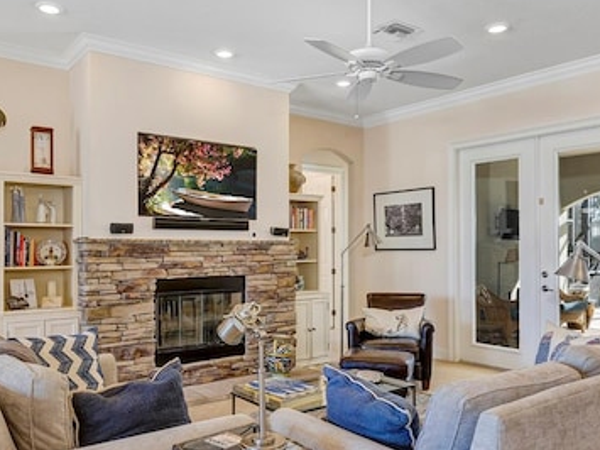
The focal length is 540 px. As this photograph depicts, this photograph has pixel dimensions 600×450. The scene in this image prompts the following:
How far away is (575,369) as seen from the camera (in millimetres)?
2033

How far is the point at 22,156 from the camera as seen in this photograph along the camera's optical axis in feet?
15.4

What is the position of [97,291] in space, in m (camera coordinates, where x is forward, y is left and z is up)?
(4.41, 1.67, -0.55)

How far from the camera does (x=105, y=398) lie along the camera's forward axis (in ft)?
6.36

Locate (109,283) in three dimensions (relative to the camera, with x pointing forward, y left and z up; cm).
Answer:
(447, 159, -49)

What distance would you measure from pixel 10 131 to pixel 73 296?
5.01 ft

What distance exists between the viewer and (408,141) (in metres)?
6.67

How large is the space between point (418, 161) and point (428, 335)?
7.91 feet

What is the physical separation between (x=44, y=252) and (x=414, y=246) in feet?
13.3

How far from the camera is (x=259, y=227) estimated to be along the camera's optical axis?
5.45m

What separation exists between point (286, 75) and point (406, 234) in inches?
96.3

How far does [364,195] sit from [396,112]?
113cm

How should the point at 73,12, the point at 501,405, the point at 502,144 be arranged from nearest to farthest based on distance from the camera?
the point at 501,405 → the point at 73,12 → the point at 502,144

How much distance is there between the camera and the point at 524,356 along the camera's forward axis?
557cm

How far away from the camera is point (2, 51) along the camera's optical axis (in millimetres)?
4617

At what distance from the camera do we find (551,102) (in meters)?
5.33

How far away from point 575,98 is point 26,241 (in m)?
5.08

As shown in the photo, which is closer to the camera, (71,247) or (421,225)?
(71,247)

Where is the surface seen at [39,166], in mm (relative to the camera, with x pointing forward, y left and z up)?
(4689, 2261, 501)

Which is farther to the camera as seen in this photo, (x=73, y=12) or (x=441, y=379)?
(x=441, y=379)

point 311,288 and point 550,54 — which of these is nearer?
point 550,54

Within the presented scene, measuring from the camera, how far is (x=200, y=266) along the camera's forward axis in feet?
16.4

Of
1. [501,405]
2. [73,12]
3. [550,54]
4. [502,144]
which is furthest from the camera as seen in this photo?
[502,144]
